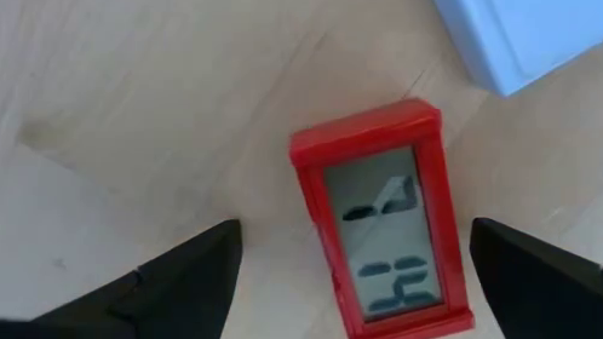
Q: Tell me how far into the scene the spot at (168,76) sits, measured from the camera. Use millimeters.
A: 90
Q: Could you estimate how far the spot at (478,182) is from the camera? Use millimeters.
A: 100
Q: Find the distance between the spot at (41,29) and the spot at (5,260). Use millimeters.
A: 61
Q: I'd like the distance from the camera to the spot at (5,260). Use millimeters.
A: 106
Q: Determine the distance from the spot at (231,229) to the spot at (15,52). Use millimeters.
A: 61
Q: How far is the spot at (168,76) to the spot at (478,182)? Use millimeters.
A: 81
